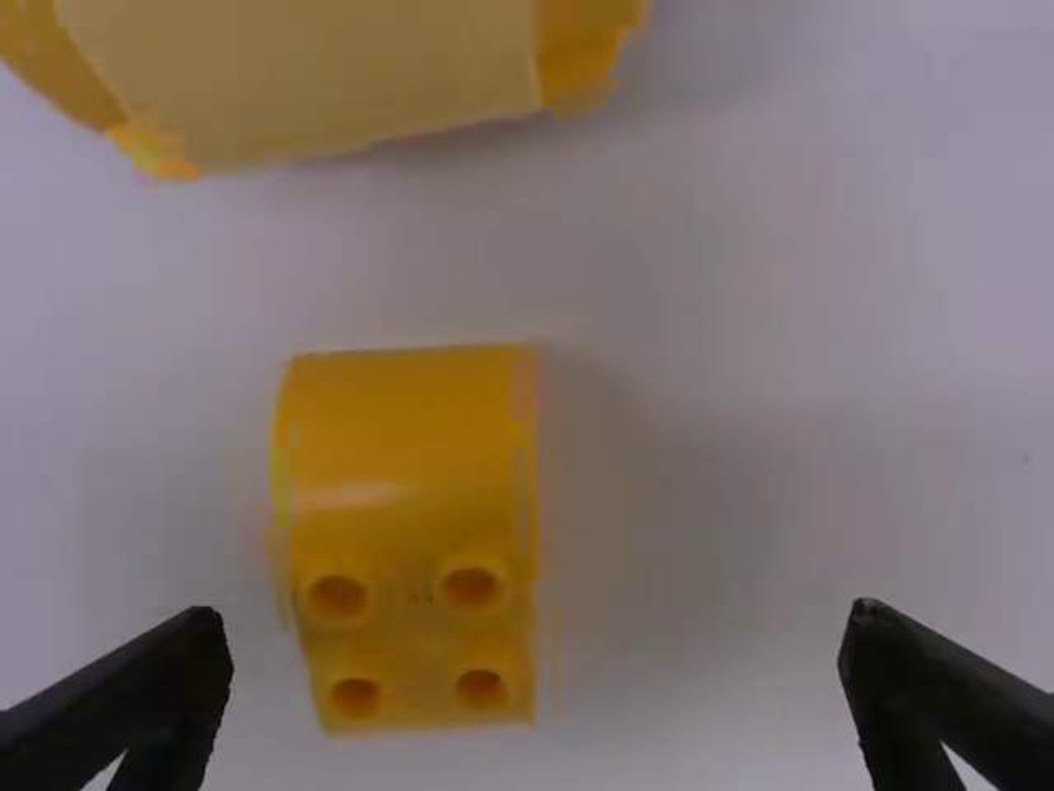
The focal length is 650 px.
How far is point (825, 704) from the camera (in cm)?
12.3
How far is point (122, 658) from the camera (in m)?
0.07
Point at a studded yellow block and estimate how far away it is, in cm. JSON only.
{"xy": [404, 556], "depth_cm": 7.7}
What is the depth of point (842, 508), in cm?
10.5
